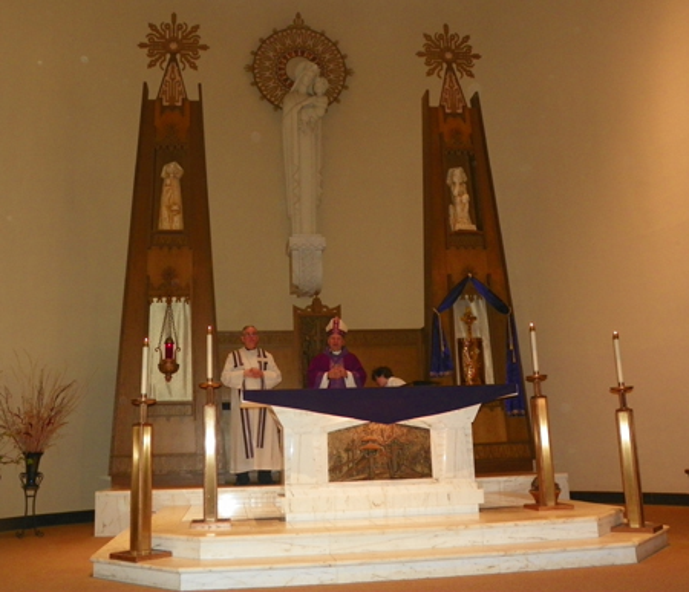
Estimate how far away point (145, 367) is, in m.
5.266
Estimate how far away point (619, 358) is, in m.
5.848
